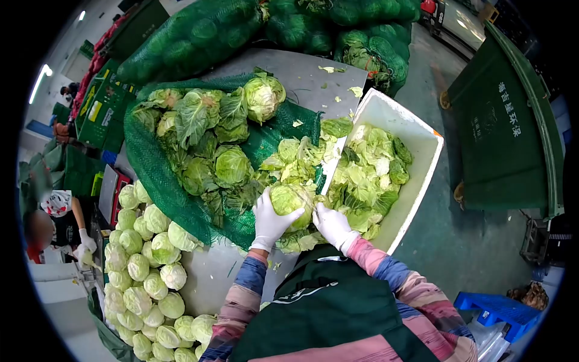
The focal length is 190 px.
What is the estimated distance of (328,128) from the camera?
0.611 m

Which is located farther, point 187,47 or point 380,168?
point 380,168

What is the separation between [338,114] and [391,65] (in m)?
0.397

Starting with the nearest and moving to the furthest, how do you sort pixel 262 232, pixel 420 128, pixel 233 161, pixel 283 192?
pixel 262 232
pixel 283 192
pixel 233 161
pixel 420 128

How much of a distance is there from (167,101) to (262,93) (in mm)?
351

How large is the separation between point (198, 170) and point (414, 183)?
90.0 cm

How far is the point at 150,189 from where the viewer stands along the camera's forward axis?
0.452 m

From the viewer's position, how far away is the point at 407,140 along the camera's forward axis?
88.1 centimetres

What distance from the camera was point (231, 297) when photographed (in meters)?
0.322

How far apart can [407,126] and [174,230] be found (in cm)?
110.6

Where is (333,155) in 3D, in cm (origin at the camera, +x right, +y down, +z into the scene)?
(12.1, -9.5, 60.1)

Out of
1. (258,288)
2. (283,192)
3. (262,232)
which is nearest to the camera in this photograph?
(258,288)

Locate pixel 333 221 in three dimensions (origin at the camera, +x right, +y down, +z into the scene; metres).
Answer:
(0.087, 0.090, 0.432)

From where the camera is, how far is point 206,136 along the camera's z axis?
0.570 m

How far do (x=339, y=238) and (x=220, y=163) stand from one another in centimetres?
40.8

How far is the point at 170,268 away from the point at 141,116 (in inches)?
22.25

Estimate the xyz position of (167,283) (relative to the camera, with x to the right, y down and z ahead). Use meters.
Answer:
(-0.510, 0.390, 0.518)

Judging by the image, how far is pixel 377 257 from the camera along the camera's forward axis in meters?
0.359

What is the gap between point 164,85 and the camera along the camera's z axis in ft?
1.503

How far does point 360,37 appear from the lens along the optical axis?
23.80 inches

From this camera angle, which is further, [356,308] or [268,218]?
[268,218]

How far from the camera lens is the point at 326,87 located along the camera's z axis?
0.640m

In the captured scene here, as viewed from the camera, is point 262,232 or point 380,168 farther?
point 380,168
